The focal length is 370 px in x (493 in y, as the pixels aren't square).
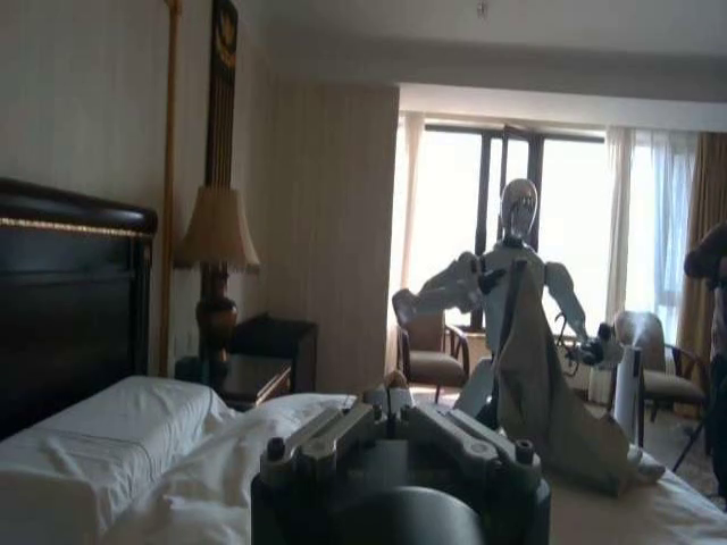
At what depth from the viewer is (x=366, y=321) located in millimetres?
3349

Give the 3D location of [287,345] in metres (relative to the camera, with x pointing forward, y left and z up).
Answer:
(2.532, 0.561, -0.359)

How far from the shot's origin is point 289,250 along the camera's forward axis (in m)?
3.38

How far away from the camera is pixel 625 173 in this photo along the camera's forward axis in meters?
4.20

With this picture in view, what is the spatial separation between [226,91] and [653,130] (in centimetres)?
460.4

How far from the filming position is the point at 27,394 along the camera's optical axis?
3.717 ft

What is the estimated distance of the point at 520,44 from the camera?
3065 mm

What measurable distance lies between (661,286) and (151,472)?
4.99 metres

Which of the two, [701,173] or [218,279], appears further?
[701,173]

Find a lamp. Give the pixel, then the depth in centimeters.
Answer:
(216, 244), 185.1 centimeters

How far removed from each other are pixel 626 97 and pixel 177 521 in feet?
12.55

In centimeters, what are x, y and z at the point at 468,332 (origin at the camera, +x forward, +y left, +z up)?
(454.7, -121.3, -51.8)

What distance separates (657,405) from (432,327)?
108.63 inches

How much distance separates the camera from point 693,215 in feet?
13.40

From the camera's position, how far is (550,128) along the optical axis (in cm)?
443.3

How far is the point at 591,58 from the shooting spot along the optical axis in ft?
10.29

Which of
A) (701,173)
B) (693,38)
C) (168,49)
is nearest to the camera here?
(168,49)

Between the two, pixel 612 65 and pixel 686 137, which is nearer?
pixel 612 65
